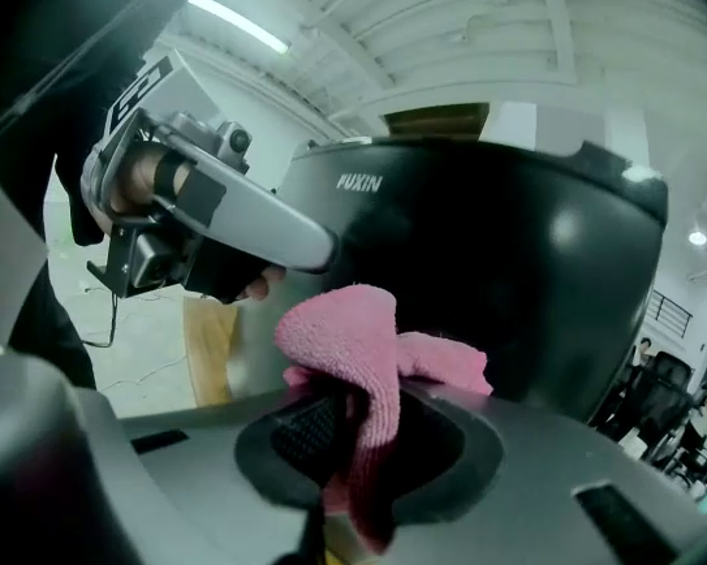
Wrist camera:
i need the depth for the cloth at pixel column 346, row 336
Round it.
~0.09 meters.
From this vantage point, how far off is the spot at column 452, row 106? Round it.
~1.49 meters.
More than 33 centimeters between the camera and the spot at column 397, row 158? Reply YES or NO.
NO.
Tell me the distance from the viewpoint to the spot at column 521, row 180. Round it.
~0.08 meters.
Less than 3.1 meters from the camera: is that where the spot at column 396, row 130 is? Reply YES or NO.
YES.
